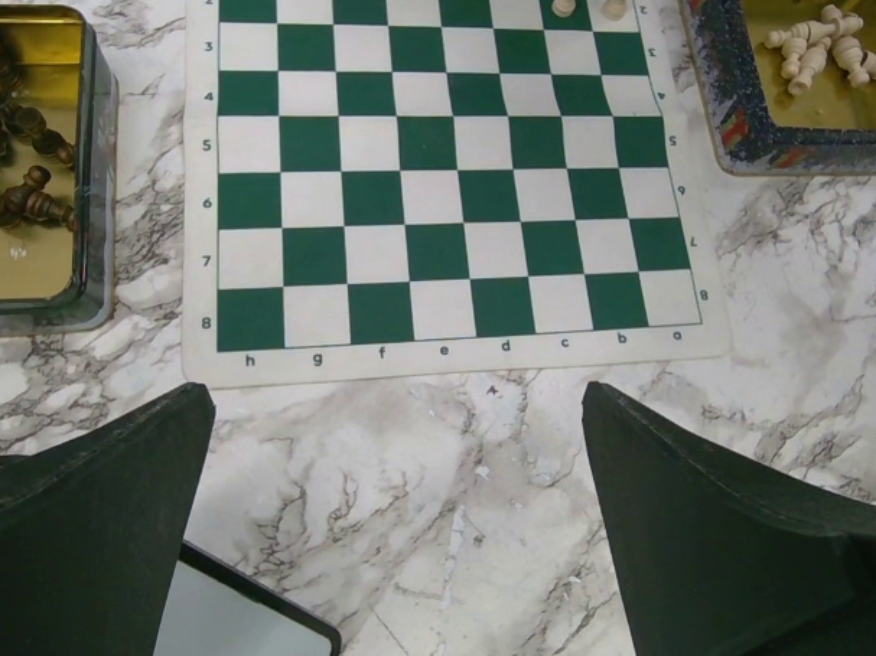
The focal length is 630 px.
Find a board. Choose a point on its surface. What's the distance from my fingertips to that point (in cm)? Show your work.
Where the fingertips would meet: pixel (395, 396), depth: about 14.9 cm
Board: pixel (443, 208), depth: about 39.2 cm
Ahead = object depth - fingertip depth = 39.2 - 14.9 = 24.3 cm
Right of the fingertips: about 1.8 cm
Down from the fingertips: about -8.7 cm
Straight-line distance = sqrt(ahead^2 + right^2 + down^2) = sqrt(24.3^2 + 1.8^2 + (-8.7)^2) = 25.9 cm
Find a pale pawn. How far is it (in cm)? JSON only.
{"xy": [616, 3], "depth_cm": 45.2}
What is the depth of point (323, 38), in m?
0.41
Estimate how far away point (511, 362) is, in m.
0.37
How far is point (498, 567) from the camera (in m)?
0.34
